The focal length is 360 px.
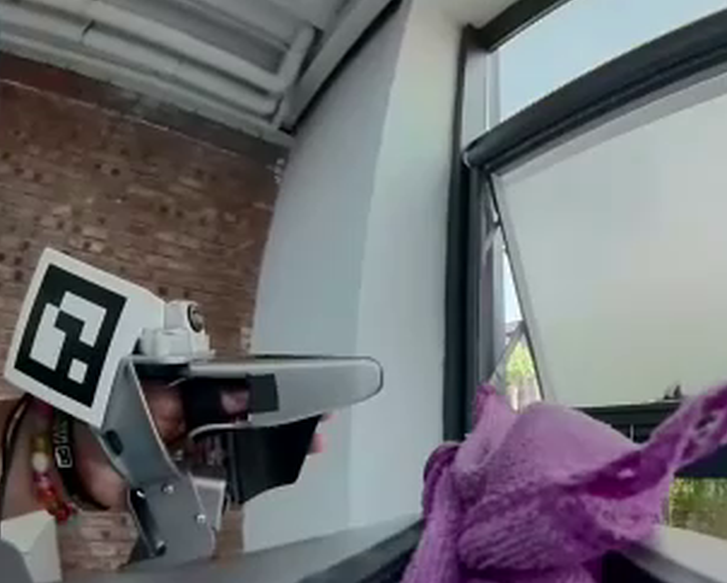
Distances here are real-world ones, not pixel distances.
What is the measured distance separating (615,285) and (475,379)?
0.419m

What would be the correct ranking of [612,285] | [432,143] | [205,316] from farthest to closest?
[205,316] > [432,143] > [612,285]

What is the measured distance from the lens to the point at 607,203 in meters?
0.750

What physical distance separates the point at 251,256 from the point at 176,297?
381mm

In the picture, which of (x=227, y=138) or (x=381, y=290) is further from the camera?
(x=227, y=138)

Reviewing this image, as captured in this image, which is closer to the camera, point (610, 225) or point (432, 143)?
point (610, 225)

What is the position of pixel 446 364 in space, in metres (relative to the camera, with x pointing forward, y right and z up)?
(0.859, 0.193, -0.178)

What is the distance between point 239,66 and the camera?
158.0 centimetres

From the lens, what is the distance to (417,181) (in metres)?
0.954

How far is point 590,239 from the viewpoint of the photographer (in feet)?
2.593

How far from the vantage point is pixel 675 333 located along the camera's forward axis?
23.17 inches

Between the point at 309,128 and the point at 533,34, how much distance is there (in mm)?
1083

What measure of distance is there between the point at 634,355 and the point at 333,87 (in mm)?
1627

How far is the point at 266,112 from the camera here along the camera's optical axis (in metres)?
1.773

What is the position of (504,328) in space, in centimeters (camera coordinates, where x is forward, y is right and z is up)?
(93.8, 37.6, -10.1)

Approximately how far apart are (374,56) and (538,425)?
1459 millimetres

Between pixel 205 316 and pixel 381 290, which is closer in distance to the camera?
pixel 381 290

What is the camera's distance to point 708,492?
370 millimetres

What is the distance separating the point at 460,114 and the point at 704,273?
85.0 centimetres

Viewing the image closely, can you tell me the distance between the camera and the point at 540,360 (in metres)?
0.914

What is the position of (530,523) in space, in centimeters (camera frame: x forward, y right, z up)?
(6.0, 3.1, -4.8)

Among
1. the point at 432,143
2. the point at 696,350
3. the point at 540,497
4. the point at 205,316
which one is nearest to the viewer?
the point at 540,497

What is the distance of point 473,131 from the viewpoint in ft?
3.503
